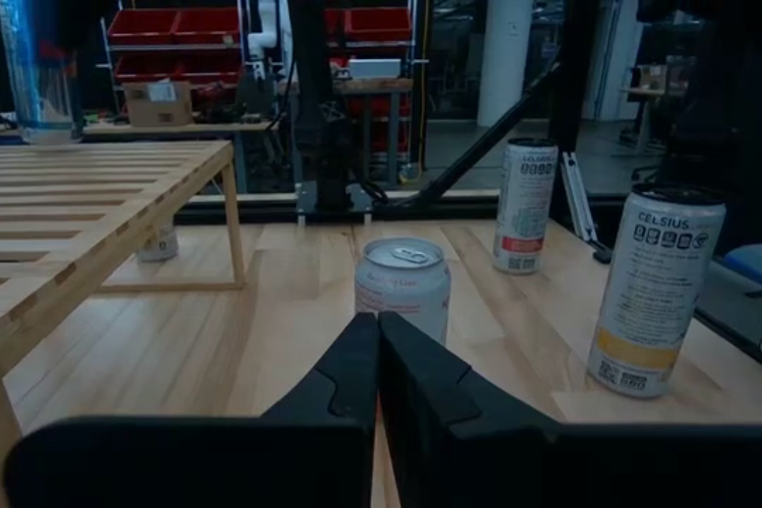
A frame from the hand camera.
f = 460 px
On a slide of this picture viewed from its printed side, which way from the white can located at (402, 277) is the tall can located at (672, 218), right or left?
Right
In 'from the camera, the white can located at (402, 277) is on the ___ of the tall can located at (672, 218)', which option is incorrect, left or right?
Right
